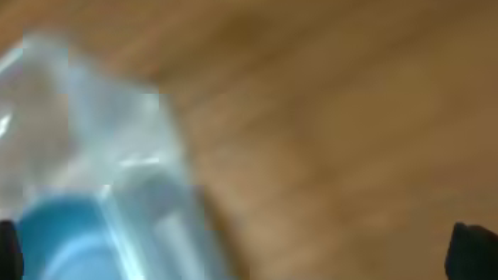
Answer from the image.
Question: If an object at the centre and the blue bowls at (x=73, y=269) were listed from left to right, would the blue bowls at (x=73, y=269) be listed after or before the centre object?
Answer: Before

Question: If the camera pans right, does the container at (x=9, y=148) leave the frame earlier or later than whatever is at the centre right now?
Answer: Earlier

